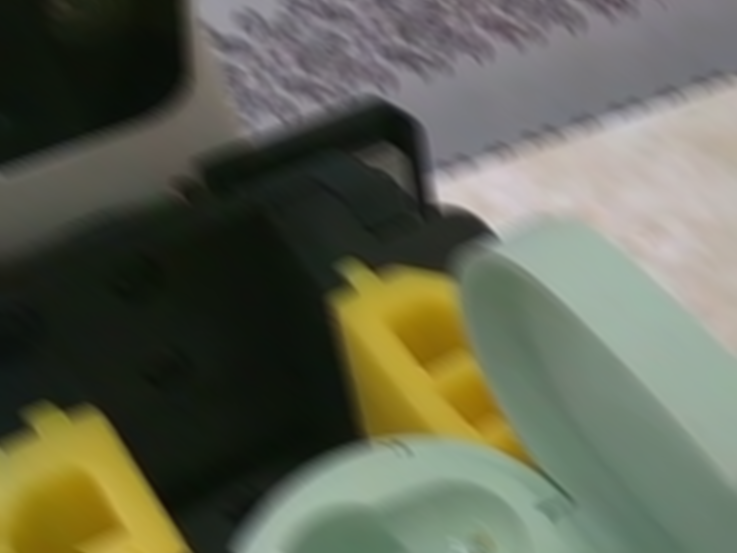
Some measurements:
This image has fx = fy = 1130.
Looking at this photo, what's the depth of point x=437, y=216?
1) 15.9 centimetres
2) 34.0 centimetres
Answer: 1
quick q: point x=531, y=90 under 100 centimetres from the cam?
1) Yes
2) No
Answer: 1
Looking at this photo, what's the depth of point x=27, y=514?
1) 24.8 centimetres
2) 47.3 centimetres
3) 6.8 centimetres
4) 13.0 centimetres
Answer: 4
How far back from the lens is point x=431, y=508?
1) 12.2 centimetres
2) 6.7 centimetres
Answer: 1
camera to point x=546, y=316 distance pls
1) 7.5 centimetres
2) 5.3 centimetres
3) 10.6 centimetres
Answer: 3
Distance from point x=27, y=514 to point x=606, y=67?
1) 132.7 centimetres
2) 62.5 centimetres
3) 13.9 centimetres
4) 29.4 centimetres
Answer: 2
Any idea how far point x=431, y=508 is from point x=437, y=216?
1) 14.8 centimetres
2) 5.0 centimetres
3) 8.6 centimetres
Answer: 2
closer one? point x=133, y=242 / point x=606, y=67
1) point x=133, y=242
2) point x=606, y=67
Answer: 1
